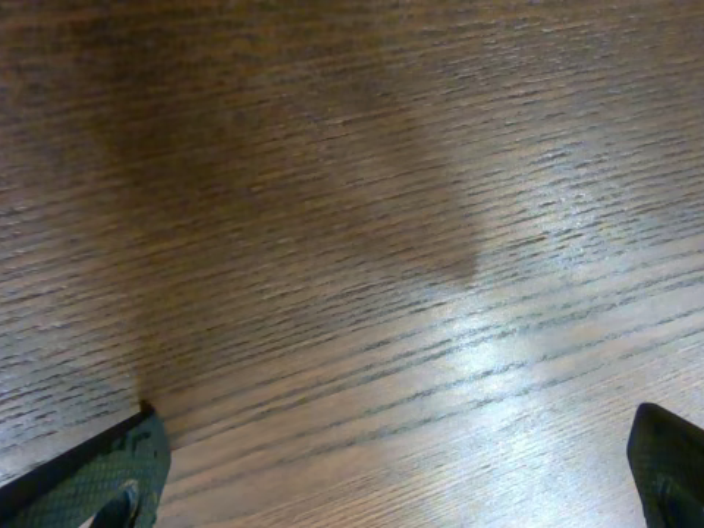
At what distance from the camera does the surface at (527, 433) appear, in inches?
5.4 in
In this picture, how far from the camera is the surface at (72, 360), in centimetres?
9.0 cm
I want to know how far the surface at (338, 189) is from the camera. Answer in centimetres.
9.0 cm
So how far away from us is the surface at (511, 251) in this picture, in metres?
0.107 m
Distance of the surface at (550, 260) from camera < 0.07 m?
nope
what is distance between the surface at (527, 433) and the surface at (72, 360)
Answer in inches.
4.6 in
